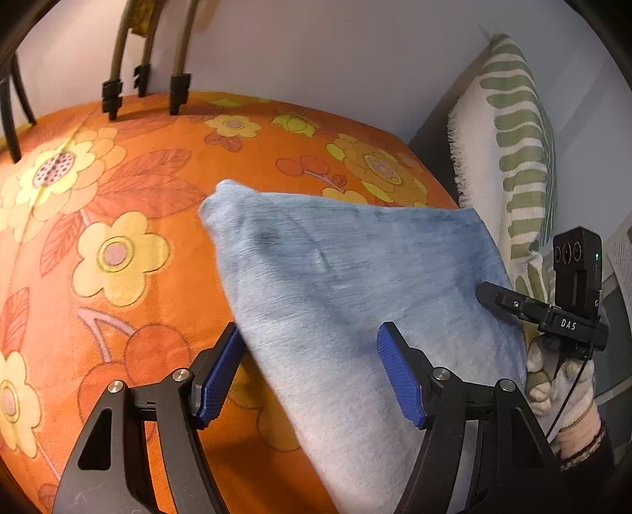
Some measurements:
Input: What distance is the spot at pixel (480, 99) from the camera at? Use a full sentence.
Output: Relative to the camera, the spot at pixel (480, 99) sits at a depth of 28.4 cm.
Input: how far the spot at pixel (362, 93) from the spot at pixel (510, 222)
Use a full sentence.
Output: A string stretched from the spot at pixel (362, 93) to the spot at pixel (510, 222) would measure 33.1 cm.
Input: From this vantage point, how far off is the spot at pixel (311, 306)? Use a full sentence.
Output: The camera is separated from the spot at pixel (311, 306) by 11.6 cm.
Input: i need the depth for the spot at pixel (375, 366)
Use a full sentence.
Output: The spot at pixel (375, 366) lies at roughly 10.9 cm from the camera.
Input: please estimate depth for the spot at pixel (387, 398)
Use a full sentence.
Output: From where the picture was taken, the spot at pixel (387, 398) is about 9.9 cm away.
